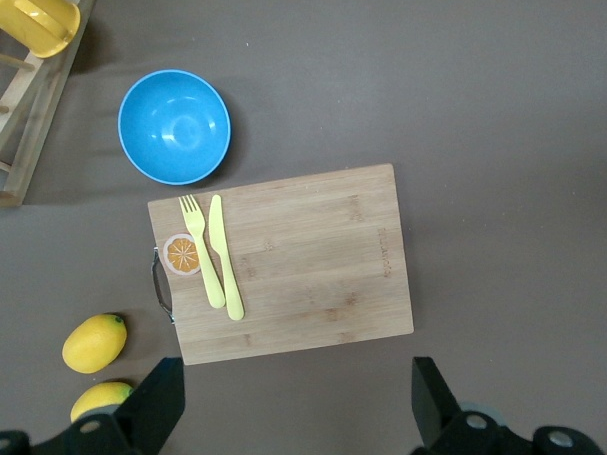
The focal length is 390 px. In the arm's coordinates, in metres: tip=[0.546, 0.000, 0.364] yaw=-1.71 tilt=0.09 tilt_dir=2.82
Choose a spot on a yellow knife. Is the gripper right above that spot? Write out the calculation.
Yellow knife: pixel (216, 220)
Going straight down, the gripper lands at: (319, 218)
Offset right in the picture ~ -0.136 m
Offset up in the picture ~ 0.001 m
Picture right, in the arm's axes = (cos(yaw), sin(yaw)) = (cos(-1.71), sin(-1.71)) = (-0.139, -0.990)
Picture up, in the arm's axes = (-sin(yaw), cos(yaw)) = (0.990, -0.139)
Move = offset right * picture right + offset up * picture up = -0.136 * (-0.139, -0.990) + 0.001 * (0.990, -0.139) = (0.020, 0.135) m
New position = tip + move = (0.546, 0.000) + (0.020, 0.135) = (0.566, 0.135) m
Distance to move = sqrt(0.020**2 + 0.135**2) = 0.136 m
Lined up (within 0.02 m)? 0.136 >= 0.02, so no
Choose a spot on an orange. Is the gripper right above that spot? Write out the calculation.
Orange: pixel (181, 260)
Going straight down, the gripper lands at: (319, 218)
Offset right in the picture ~ -0.187 m
Offset up in the picture ~ -0.051 m
Picture right, in the arm's axes = (cos(yaw), sin(yaw)) = (cos(-1.71), sin(-1.71)) = (-0.139, -0.990)
Picture up, in the arm's axes = (-sin(yaw), cos(yaw)) = (0.990, -0.139)
Move = offset right * picture right + offset up * picture up = -0.187 * (-0.139, -0.990) + (-0.051) * (0.990, -0.139) = (-0.024, 0.192) m
New position = tip + move = (0.546, 0.000) + (-0.024, 0.192) = (0.522, 0.192) m
Distance to move = sqrt((-0.024)**2 + 0.192**2) = 0.193 m
Lined up (within 0.02 m)? 0.193 >= 0.02, so no
